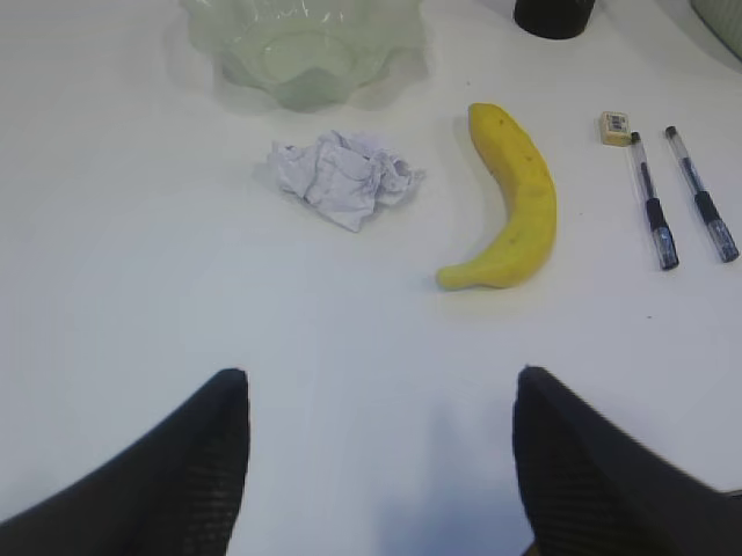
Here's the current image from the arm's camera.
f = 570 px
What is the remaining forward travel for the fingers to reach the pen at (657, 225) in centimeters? 32.8
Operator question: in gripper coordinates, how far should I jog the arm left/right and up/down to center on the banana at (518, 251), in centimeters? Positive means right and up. [9.6, -6.3]
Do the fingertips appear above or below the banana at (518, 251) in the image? below
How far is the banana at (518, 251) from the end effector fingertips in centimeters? 28.9
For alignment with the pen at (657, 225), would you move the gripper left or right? right
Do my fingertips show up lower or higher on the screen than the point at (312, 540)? higher
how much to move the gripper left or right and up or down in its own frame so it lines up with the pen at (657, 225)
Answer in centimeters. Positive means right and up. [21.8, -6.4]
